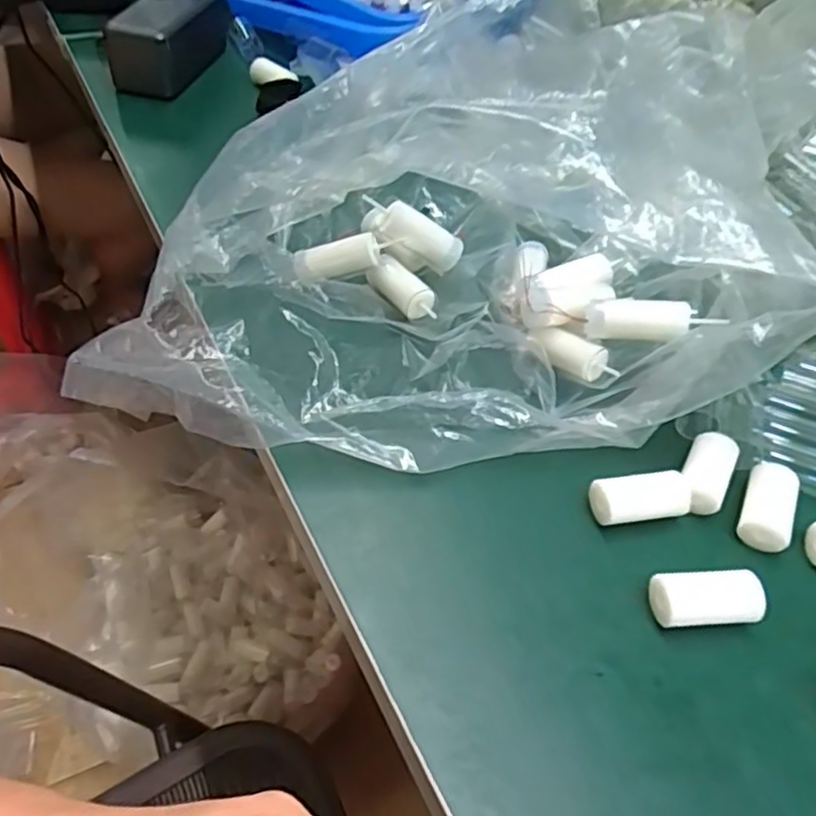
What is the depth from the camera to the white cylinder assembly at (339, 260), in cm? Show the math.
Edges: (295, 273), (385, 247)
Actual size across the view ≈ 5.4 cm
Size in pixels = sqrt((385 - 295)^2 + (273 - 247)^2) = 94 px
Focal length ≈ 680 px
Distance from the camera = focal length * actual size / size in pixels = 680 * 5.4 / 94 = 39.1 cm
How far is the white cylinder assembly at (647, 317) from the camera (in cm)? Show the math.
Edges: (585, 318), (728, 323)
Actual size across the view ≈ 7.2 cm
Size in pixels = sqrt((728 - 585)^2 + (323 - 318)^2) = 143 px
Distance from the camera = focal length * actual size / size in pixels = 680 * 7.2 / 143 = 34.2 cm
